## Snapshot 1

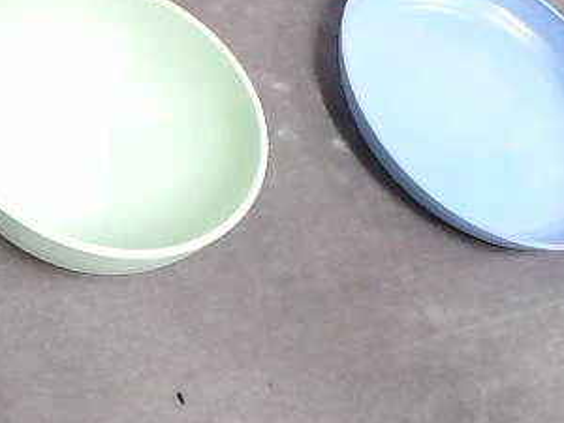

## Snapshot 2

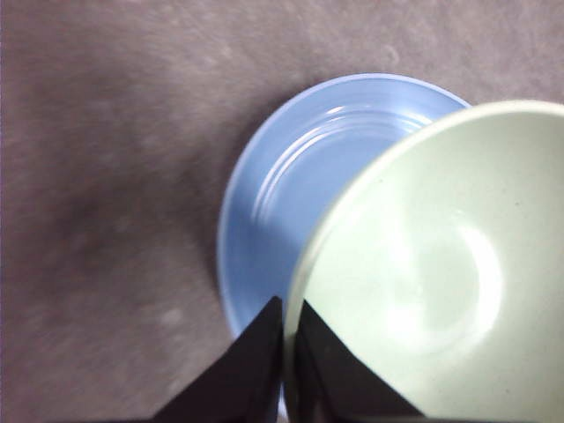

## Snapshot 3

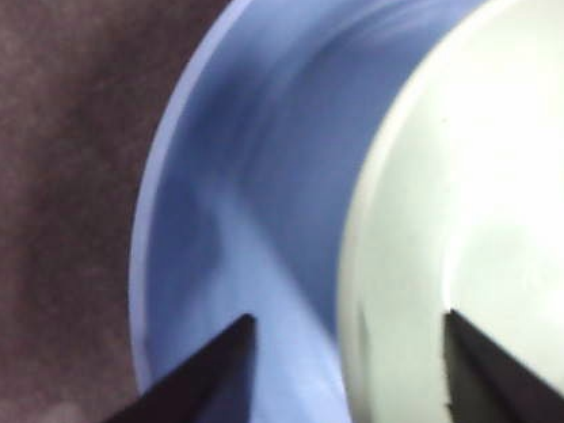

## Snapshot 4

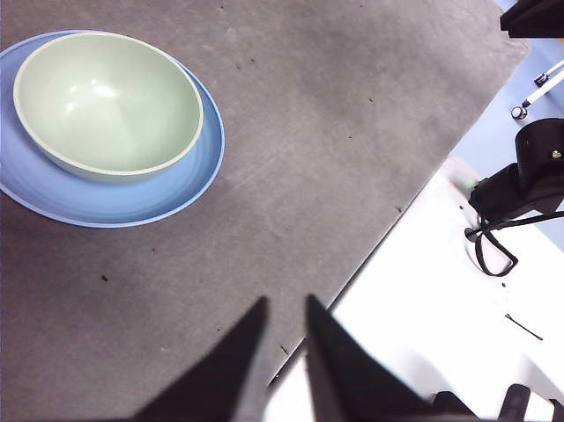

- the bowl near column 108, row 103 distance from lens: 14.5 inches.
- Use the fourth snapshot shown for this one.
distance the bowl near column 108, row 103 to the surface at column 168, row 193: 4.1 inches.
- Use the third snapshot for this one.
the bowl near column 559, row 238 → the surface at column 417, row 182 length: 1.9 inches.
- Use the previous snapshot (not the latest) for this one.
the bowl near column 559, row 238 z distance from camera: 6.4 inches.
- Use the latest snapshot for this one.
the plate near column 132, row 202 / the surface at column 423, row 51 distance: 20.4 inches.
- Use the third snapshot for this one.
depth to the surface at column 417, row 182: 5.6 inches.
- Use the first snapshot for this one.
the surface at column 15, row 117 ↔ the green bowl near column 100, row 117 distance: 1.6 inches.
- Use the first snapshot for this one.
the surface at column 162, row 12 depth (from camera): 15.1 inches.
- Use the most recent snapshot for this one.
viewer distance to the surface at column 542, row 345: 18.5 inches.
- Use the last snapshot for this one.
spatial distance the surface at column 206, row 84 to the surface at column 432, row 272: 12.8 inches.
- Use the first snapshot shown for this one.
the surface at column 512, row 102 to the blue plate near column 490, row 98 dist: 0.6 inches.
